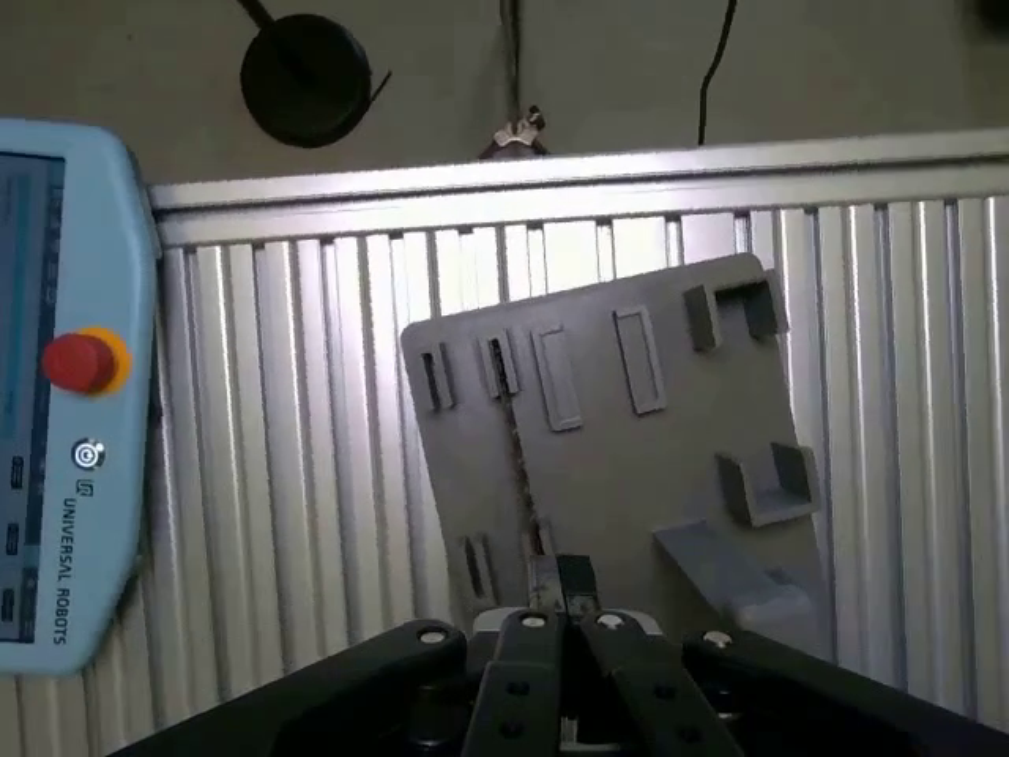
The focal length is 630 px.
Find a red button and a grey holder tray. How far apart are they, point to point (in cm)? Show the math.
Red button: at (79, 363), depth ~ 30.6 cm
Grey holder tray: at (670, 473), depth ~ 34.9 cm
Difference across the image ~ 31.0 cm
Depth difference = 34.9 - 30.6 = 4.3 cm
Total distance = sqrt(difference across the image**2 + depth difference**2) = sqrt(31.0**2 + 4.3**2) = 31.3 cm
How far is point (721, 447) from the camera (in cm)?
34.9
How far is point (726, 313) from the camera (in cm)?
34.6
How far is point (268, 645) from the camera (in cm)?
36.0
